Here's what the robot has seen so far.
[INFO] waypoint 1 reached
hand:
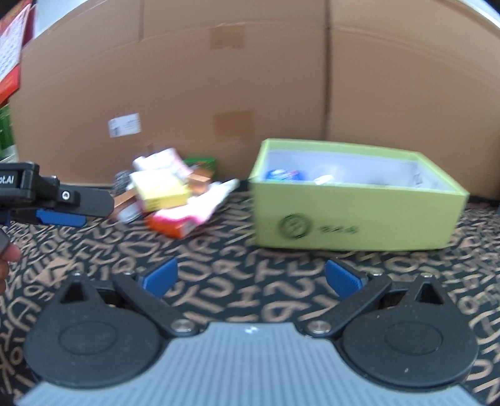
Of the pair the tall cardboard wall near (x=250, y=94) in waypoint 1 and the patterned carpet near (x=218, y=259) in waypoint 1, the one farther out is the tall cardboard wall.
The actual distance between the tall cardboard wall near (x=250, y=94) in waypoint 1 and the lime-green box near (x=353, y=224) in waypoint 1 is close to 26.8 cm.
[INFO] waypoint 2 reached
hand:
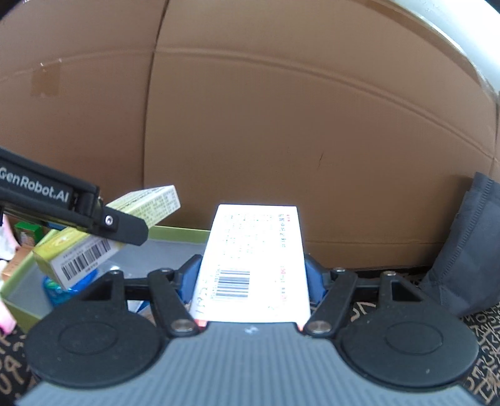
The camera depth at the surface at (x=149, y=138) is 24.6 cm.
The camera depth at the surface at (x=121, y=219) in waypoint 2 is 12.2 cm.
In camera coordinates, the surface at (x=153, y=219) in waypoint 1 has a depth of 29.9 cm.
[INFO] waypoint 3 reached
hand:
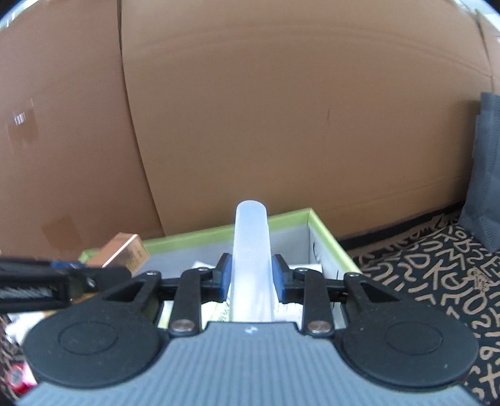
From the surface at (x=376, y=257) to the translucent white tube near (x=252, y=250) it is 26.7 cm.
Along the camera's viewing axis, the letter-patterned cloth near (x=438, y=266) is 22.9 cm out.
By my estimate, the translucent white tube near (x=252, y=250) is 13.2 cm from the camera.
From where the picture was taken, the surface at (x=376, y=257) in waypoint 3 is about 31.0 cm away.
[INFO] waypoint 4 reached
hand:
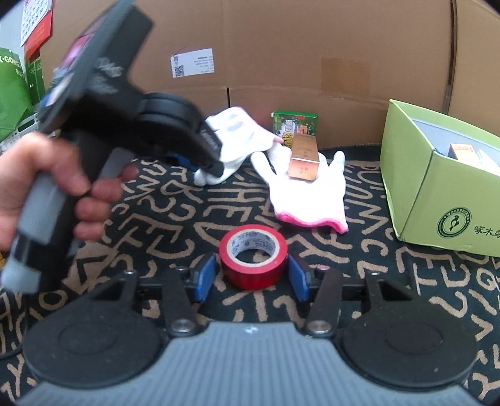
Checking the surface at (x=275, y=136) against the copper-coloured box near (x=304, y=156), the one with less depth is the copper-coloured box near (x=304, y=156).
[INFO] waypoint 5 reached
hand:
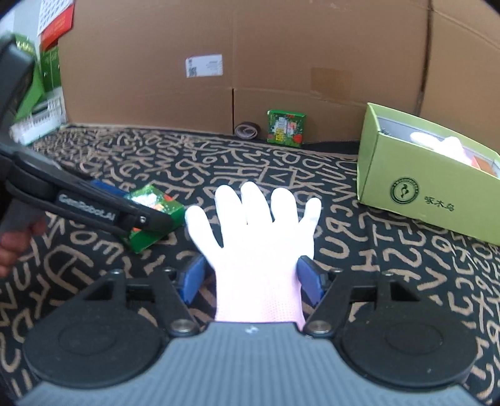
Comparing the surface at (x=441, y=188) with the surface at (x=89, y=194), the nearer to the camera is the surface at (x=89, y=194).
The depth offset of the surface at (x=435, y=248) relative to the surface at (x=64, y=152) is -18.3 cm.
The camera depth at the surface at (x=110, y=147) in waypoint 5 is 36.9 cm.
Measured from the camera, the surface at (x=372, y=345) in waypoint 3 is 4.4 cm away.
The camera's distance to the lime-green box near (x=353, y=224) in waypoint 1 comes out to 23.9 cm.
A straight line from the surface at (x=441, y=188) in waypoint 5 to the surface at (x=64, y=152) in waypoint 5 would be 62.7 cm long.
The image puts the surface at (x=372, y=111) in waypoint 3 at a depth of 23.6 cm.
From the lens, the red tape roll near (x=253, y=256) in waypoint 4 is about 15.4 cm away.
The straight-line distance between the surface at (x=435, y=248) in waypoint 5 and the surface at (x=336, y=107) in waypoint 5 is 27.2 cm.
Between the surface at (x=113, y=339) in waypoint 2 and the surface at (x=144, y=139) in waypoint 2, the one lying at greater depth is the surface at (x=144, y=139) in waypoint 2.
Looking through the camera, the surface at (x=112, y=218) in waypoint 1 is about 33.3 cm away.
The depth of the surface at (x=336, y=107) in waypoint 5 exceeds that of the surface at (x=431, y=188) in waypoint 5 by 16.0 cm.
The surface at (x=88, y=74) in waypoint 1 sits 35.9 cm from the camera.
